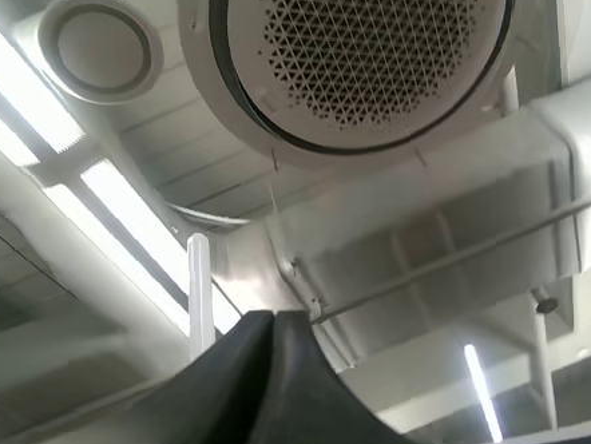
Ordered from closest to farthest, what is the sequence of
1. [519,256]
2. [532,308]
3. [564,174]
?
[564,174] < [519,256] < [532,308]

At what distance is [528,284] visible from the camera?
2111mm

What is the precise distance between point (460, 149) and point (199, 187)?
986 millimetres

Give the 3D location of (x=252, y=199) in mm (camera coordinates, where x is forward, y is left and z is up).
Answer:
(2016, 164, 86)

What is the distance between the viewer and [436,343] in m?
2.450

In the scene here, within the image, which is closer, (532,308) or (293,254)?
(293,254)

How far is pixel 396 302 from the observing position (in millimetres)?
2059

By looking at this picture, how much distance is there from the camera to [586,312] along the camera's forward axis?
2.510 m

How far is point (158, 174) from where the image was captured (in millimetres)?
1913

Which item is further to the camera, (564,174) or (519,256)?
(519,256)

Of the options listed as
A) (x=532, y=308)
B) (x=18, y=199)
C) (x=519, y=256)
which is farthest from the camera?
(x=532, y=308)

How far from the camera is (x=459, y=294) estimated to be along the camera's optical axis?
2096mm

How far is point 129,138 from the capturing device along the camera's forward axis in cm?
179.5

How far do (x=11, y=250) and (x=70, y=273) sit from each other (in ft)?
1.219

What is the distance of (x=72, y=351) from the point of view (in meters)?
1.933

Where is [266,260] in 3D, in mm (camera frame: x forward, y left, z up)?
(1916, 101, -137)

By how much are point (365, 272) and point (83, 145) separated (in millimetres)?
1073

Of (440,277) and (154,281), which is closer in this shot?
(154,281)

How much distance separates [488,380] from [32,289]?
2.177 m

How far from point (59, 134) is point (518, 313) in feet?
6.809

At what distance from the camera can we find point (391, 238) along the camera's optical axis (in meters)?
1.883

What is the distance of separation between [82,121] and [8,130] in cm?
16.2

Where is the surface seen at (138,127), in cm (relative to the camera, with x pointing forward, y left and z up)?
(177.6, 52.6, 31.9)
